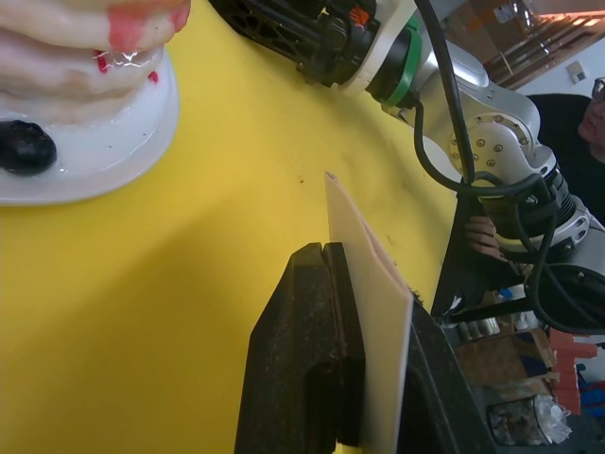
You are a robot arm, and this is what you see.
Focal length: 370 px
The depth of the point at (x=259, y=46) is 9.2 inches.
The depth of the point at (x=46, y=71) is 3.3 inches.
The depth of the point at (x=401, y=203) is 11.6 inches.
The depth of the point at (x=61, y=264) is 4.0 inches.
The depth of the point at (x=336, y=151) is 9.8 inches.
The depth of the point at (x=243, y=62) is 8.4 inches.
